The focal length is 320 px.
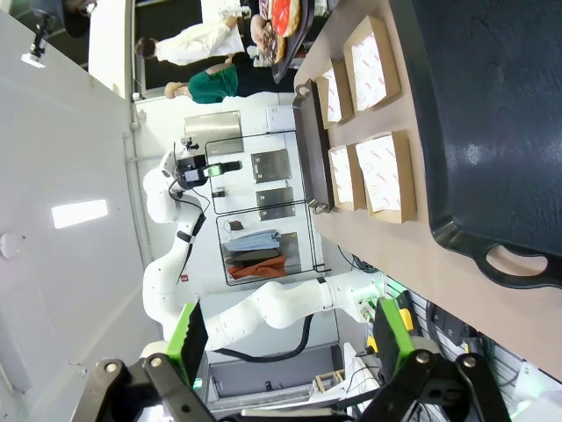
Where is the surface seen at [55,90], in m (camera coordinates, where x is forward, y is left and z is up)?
(2.184, 2.071, 1.148)

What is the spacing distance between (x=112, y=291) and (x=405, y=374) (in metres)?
3.56

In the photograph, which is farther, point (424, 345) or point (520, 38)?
point (520, 38)

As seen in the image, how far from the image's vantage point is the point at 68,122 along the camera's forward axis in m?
2.43

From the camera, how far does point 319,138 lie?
2.773ft

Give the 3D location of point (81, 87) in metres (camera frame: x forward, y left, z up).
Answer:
(2.684, 2.153, 1.379)

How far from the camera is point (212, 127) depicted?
4.29 m

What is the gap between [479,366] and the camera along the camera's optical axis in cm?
7.9

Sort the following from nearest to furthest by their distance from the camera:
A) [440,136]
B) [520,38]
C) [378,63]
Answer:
1. [520,38]
2. [440,136]
3. [378,63]

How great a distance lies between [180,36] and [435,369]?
260.2 centimetres

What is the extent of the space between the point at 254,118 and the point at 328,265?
2298 millimetres

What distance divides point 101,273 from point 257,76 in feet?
8.04

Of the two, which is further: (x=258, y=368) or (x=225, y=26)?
(x=258, y=368)

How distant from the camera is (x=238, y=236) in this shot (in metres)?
4.38

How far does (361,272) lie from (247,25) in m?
1.99

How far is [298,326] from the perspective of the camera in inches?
169.61

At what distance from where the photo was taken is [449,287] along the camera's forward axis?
0.40m

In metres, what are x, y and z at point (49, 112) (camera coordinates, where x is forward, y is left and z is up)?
(2.095, 2.017, 0.901)

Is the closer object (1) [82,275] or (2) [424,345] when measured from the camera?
(2) [424,345]

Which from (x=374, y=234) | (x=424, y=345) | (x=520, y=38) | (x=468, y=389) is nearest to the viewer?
(x=468, y=389)

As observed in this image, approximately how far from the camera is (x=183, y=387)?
0.255ft

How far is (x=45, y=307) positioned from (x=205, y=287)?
274.5 centimetres

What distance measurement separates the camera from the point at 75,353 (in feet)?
6.53
